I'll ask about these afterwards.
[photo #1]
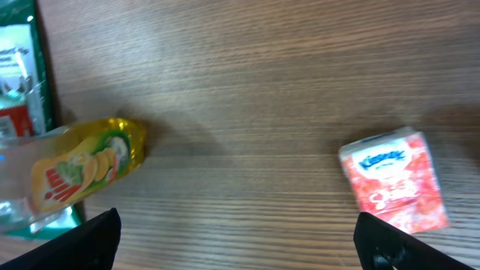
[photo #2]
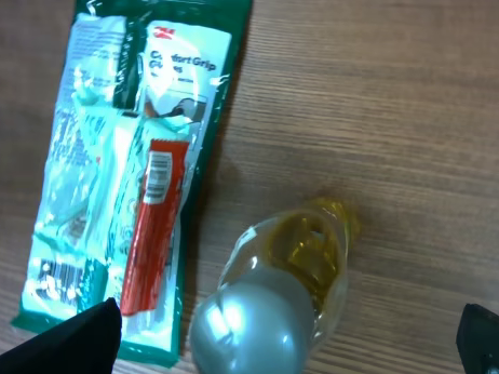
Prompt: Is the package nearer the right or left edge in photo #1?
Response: right

